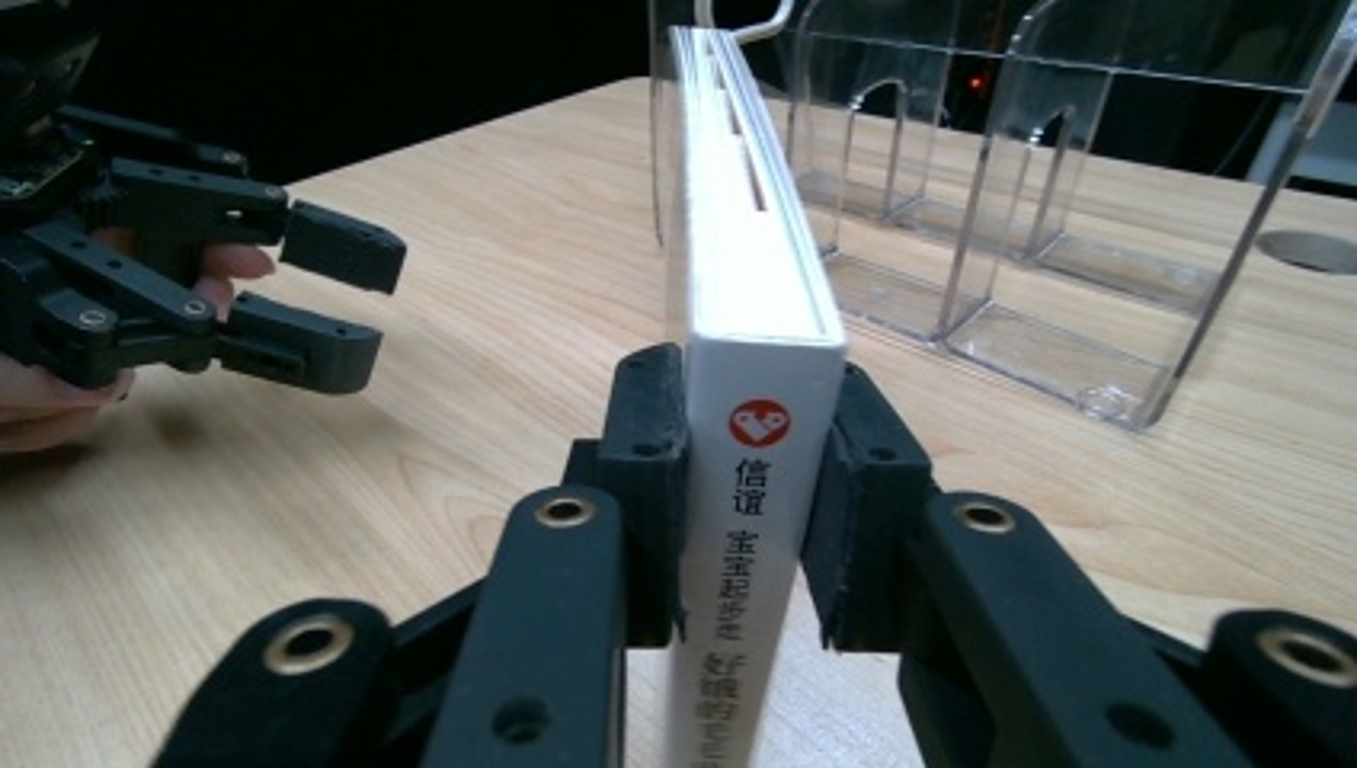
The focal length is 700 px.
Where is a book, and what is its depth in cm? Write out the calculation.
Position in the image: (753, 369)
Opposite edges: (688, 396), (838, 397)
Span in pixels = √((838 - 688)² + (397 - 396)²) = 150 px
Real span ≈ 1.7 cm
Distance from the camera = focal length × real span / span in pixels = 700 × 1.7 / 150 = 7.9 cm
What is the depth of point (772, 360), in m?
0.07
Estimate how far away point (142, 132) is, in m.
0.23
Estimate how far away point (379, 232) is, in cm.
25.7
